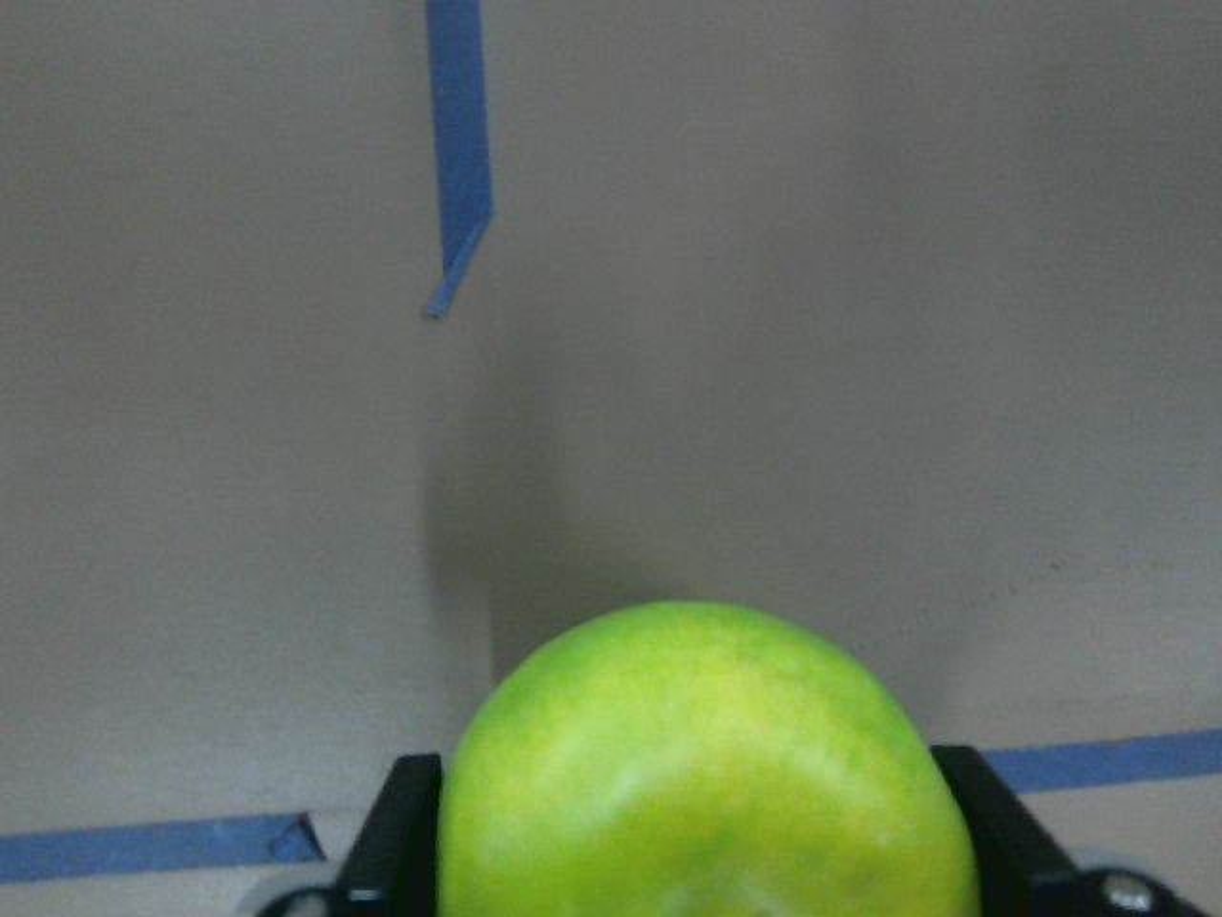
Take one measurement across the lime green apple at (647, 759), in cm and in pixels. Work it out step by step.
Actual span ~ 7.2 cm
Opposite edges: (451, 759), (930, 759)
Apparent span = 930 - 451 = 479 px
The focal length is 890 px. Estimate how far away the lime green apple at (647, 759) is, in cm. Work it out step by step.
Distance from the camera = focal length * actual span / apparent span = 890 * 7.2 / 479 = 13.4 cm
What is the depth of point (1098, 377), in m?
0.179
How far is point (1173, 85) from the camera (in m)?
0.174
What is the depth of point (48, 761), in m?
0.174
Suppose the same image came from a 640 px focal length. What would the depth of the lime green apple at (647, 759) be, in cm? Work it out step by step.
Distance from the camera = focal length * actual span / apparent span = 640 * 7.2 / 479 = 9.6 cm
